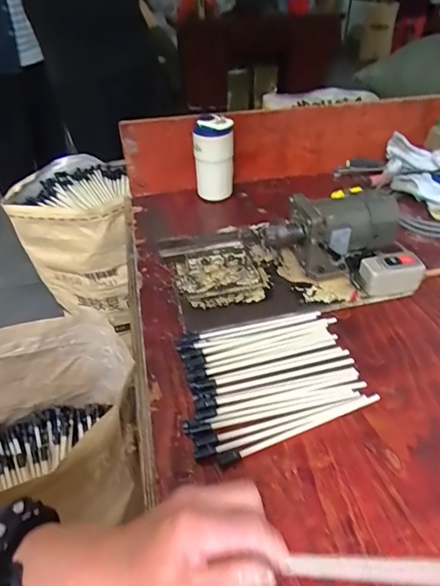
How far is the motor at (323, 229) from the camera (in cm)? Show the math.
Edge pixels: (263, 239), (397, 230)
Actual span ≈ 21.4 cm
Span in the image = √((397 − 263)² + (239 − 230)²) = 134 px
Focal length ≈ 420 px
Depth = focal length × actual span / span in the image = 420 × 21.4 / 134 = 67.1 cm
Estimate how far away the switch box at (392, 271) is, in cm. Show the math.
Edge pixels: (358, 273), (425, 273)
Actual span ≈ 9.9 cm
Span in the image = 425 − 358 = 67 px
Depth = focal length × actual span / span in the image = 420 × 9.9 / 67 = 62.1 cm
